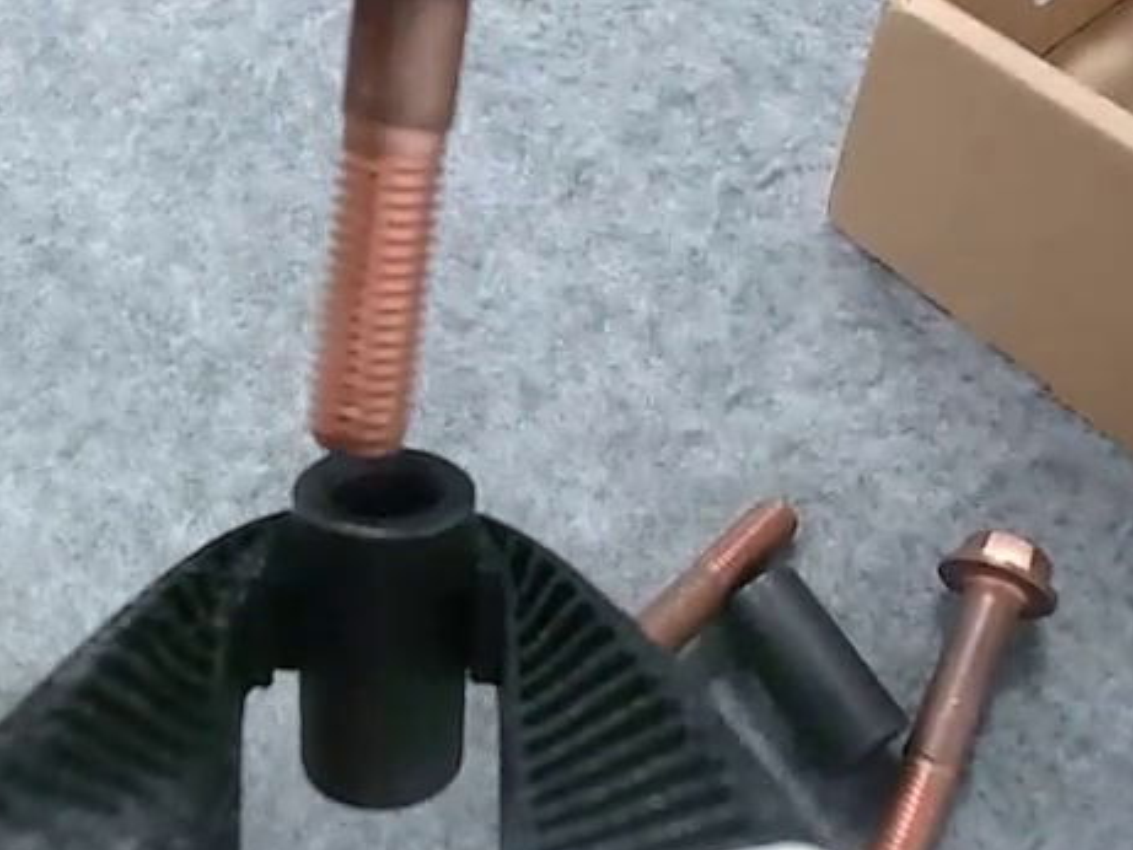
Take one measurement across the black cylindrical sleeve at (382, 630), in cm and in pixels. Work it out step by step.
True size ≈ 2.1 cm
Opposite edges: (286, 630), (475, 630)
Size in the image = 475 - 286 = 189 px
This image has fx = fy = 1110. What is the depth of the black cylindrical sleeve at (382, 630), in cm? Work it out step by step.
Distance from the camera = focal length * true size / size in the image = 1110 * 2.1 / 189 = 12.3 cm
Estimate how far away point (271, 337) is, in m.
0.27
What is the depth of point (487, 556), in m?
0.12
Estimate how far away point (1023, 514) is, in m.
0.22
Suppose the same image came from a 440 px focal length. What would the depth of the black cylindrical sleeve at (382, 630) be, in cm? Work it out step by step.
Distance from the camera = focal length * true size / size in the image = 440 * 2.1 / 189 = 4.9 cm
